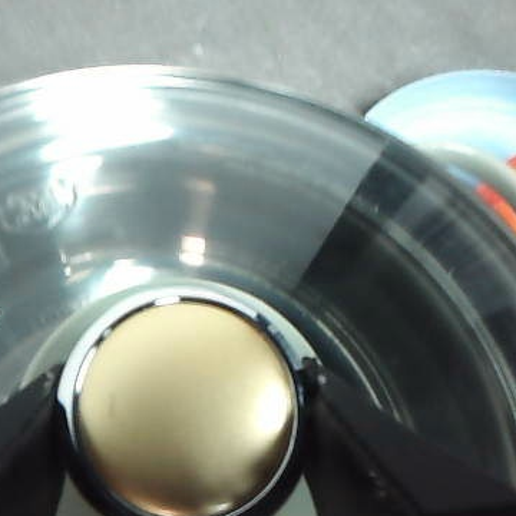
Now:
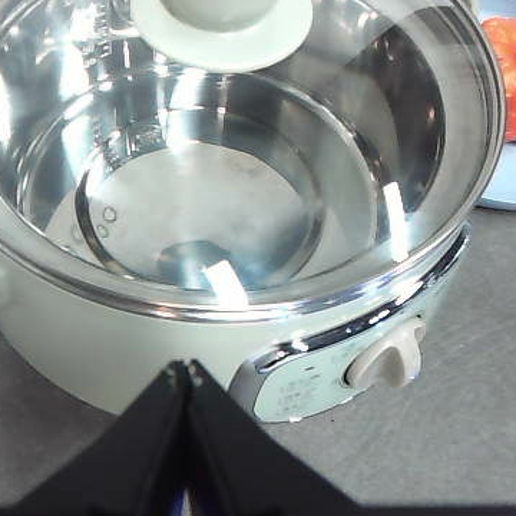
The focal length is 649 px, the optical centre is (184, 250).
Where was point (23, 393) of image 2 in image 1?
out of view
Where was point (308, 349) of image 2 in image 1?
out of view
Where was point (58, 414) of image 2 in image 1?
out of view
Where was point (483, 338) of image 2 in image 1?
out of view
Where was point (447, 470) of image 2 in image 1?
out of view
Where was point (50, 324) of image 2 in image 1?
out of view
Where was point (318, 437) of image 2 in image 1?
out of view
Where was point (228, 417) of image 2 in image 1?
on the gripper
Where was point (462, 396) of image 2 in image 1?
out of view
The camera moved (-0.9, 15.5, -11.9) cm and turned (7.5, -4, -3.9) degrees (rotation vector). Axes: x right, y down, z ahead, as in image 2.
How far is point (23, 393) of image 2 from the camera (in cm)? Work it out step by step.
Match in image 1: out of view, so can't triangulate
Estimated depth ≈ 34.1 cm
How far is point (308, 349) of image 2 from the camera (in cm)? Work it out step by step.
Match in image 1: out of view, so can't triangulate
Estimated depth ≈ 23.0 cm
